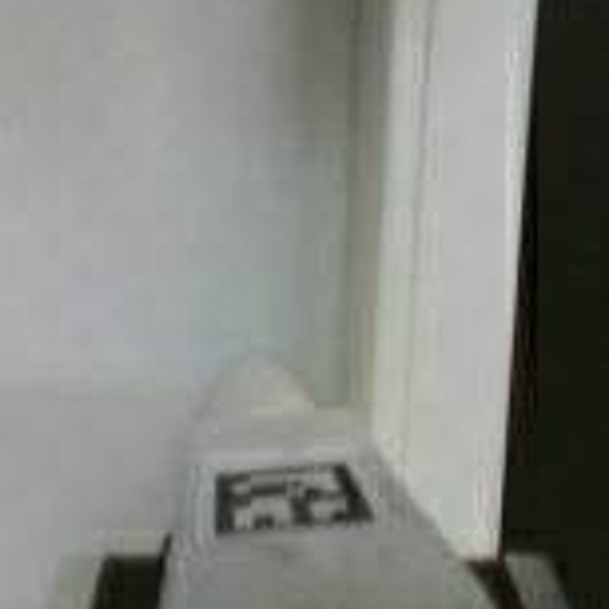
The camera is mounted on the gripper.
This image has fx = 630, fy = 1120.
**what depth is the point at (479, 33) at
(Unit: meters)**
Estimated at 0.122 meters.

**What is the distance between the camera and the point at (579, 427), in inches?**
Estimated at 6.5 inches.

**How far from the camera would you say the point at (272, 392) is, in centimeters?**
I'd estimate 14.5 centimeters.

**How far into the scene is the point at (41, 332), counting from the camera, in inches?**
Approximately 5.5 inches.

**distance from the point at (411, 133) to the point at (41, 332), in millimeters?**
I'd say 85 millimeters.

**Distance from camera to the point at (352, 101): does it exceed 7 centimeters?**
yes

